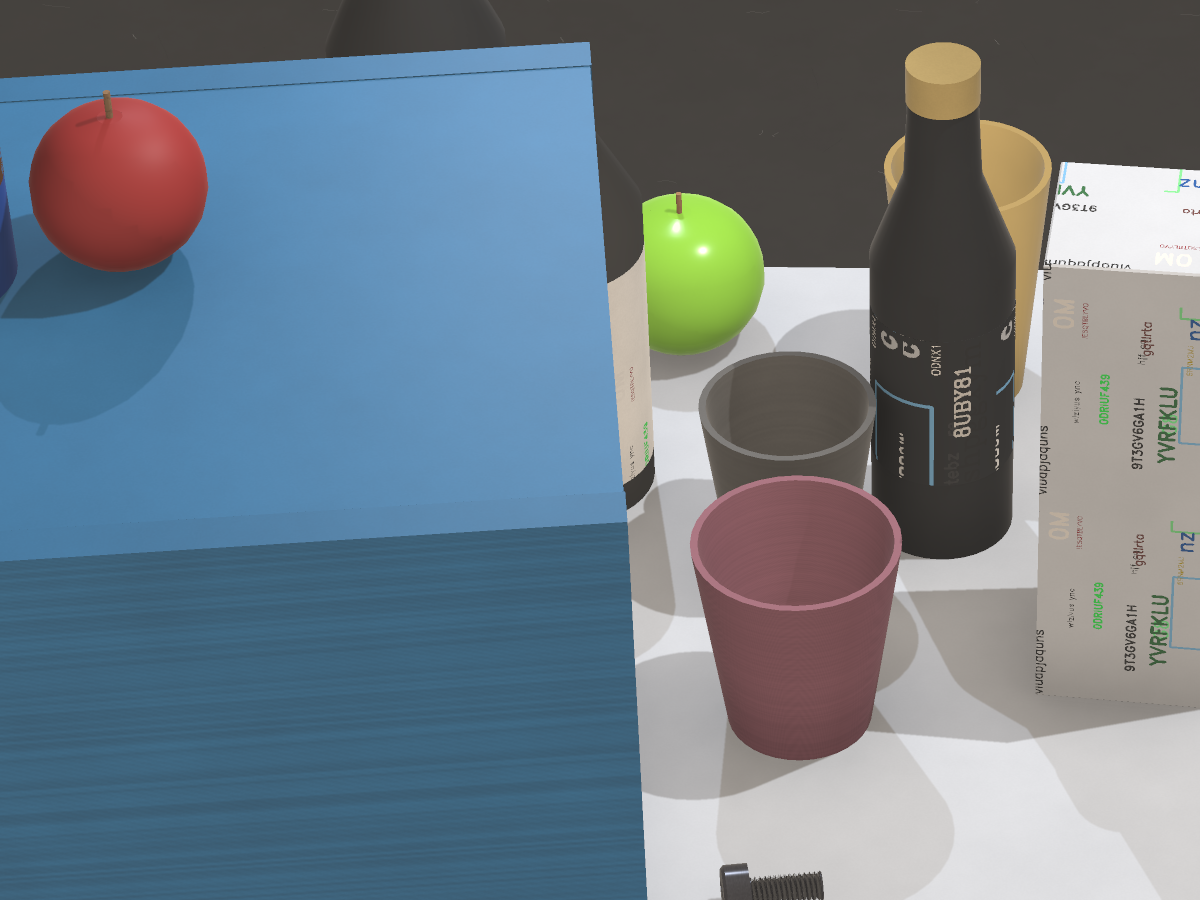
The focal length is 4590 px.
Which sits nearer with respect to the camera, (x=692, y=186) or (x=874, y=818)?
(x=874, y=818)

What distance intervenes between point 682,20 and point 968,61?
1675mm

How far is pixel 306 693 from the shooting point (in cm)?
151.7

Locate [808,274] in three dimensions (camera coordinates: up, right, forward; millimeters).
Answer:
(80, 95, 2103)

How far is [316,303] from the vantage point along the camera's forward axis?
157.9cm

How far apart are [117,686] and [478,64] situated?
0.305 m

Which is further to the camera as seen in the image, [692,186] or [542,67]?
[692,186]

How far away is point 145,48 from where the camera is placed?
348.7cm

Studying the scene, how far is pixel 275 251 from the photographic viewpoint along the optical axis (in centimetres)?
160.4

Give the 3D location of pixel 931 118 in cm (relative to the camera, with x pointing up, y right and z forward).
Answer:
(13.1, 13.1, 182.0)

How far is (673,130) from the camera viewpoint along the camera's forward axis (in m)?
3.369

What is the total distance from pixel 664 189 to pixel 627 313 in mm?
1403

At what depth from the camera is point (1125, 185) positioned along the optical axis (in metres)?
1.773

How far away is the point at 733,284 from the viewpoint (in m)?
2.021

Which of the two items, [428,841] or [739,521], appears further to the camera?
[739,521]

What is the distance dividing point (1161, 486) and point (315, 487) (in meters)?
0.427

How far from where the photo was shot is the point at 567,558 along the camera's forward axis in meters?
1.487
